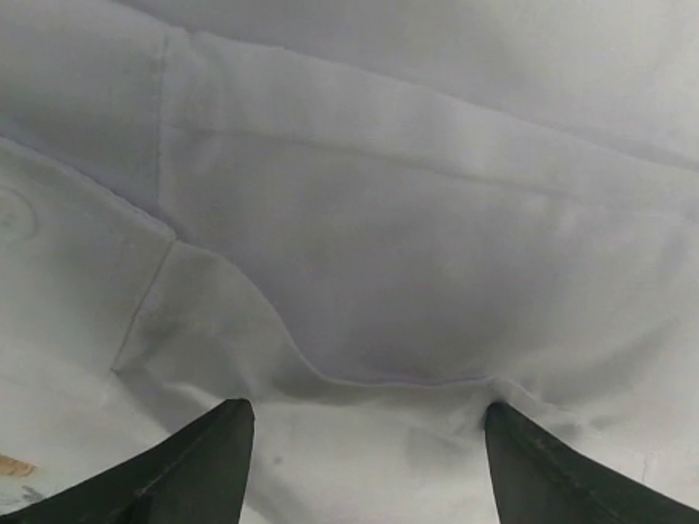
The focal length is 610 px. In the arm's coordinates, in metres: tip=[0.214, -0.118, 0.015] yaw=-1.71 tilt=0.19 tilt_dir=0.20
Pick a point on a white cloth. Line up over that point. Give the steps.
White cloth: pixel (573, 192)
Where the gripper would land: (366, 412)
Offset right in the image ≈ 0.037 m
Offset up in the image ≈ 0.060 m
Image right, in the arm's axes = (cos(yaw), sin(yaw)) = (cos(-1.71), sin(-1.71)) = (-0.139, -0.990)
Image up, in the arm's axes = (-sin(yaw), cos(yaw)) = (0.990, -0.139)
Move = offset right * image right + offset up * image up = 0.037 * (-0.139, -0.990) + 0.060 * (0.990, -0.139) = (0.054, -0.045) m
New position = tip + move = (0.214, -0.118) + (0.054, -0.045) = (0.268, -0.163) m
Distance to move = sqrt(0.054^2 + (-0.045)^2) = 0.070 m
Already lined up (within 0.02 m)? 0.070 >= 0.02, so no
